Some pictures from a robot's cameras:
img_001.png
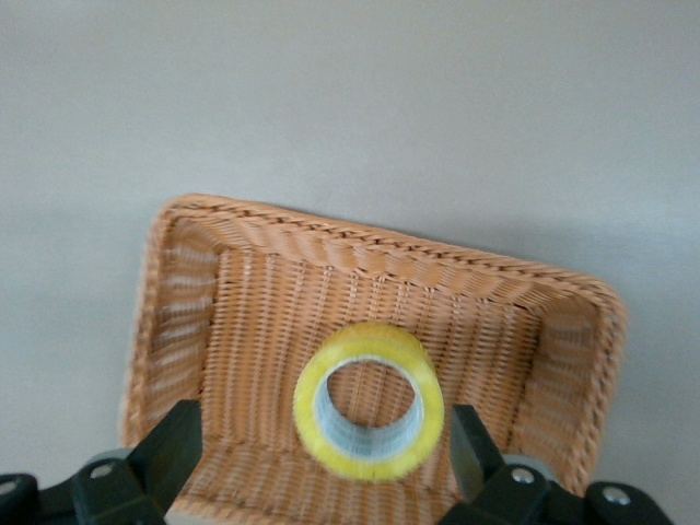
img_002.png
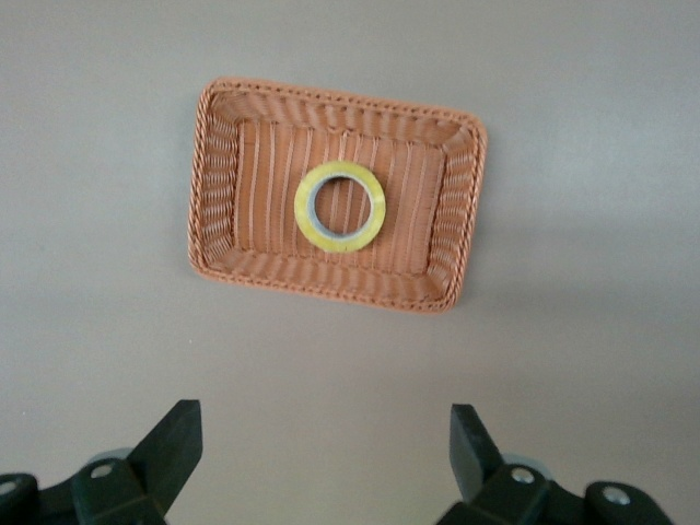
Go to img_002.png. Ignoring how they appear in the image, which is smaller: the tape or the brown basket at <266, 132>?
tape

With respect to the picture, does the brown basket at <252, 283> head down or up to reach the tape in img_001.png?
down

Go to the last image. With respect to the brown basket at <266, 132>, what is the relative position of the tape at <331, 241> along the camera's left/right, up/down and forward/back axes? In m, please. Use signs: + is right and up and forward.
[0.088, -0.146, -0.025]

